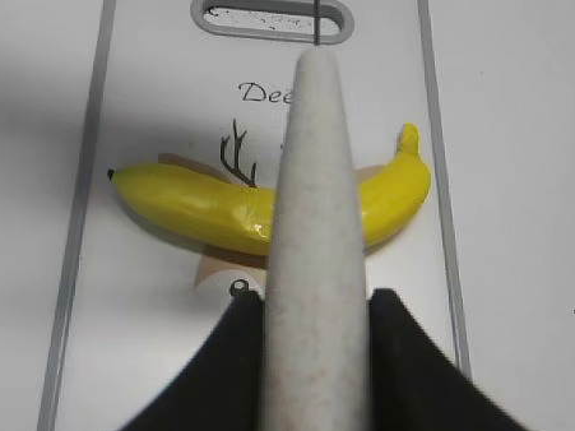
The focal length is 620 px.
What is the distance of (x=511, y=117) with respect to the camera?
16.44 inches

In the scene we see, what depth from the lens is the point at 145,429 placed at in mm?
77

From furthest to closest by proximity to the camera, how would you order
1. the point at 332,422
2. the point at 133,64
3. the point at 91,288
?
the point at 133,64
the point at 91,288
the point at 332,422

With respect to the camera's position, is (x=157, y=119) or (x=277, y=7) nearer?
(x=157, y=119)

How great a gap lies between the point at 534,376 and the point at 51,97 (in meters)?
0.331

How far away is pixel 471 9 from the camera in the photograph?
452 millimetres

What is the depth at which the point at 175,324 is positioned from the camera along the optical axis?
340mm

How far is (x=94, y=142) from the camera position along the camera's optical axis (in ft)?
1.256

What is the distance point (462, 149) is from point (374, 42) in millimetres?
98

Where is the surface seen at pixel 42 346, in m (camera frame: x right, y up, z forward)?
(-0.127, -0.068, 0.337)

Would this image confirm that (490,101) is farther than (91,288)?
Yes

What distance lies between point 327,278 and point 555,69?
39.6 centimetres

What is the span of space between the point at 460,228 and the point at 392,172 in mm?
61

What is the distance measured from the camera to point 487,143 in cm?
40.8

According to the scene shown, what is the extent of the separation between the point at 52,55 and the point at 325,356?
367 millimetres

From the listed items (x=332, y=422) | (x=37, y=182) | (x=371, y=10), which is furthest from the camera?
(x=371, y=10)

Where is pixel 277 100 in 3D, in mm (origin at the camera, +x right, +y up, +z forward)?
(-6, 74, 402)

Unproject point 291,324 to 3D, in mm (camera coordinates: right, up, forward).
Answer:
(1, -17, 100)

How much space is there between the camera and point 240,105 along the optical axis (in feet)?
1.308

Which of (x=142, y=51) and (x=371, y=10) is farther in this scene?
(x=371, y=10)

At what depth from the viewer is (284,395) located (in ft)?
0.309

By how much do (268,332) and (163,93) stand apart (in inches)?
12.59

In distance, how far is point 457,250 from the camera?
0.374 meters
